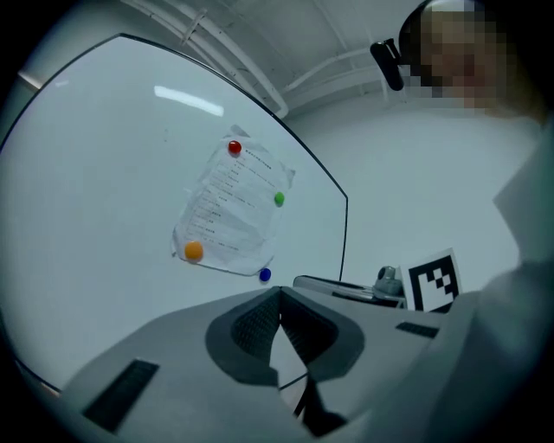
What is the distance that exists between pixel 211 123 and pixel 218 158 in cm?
8.8

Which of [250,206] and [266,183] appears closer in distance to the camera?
[250,206]

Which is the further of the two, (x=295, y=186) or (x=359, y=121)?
(x=359, y=121)

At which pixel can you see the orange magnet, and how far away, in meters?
(192,250), 0.188 meters

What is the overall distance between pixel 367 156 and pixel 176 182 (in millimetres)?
1315

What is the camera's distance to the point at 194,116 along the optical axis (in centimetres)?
19.4

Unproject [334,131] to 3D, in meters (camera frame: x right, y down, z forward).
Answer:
(0.636, -1.022, 1.225)

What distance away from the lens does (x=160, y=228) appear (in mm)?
160

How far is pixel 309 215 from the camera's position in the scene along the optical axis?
1.354ft

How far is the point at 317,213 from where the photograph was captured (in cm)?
44.6

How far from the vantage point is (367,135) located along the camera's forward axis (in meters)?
0.982

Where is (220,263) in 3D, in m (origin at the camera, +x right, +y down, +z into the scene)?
(-0.104, 0.075, 0.219)

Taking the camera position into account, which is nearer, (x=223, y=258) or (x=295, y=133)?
(x=223, y=258)

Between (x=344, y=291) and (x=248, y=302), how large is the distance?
106 millimetres

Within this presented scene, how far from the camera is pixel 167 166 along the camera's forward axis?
0.168 metres

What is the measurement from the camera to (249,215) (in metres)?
0.269

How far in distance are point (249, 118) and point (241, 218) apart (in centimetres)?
26.5

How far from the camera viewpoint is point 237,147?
253 millimetres
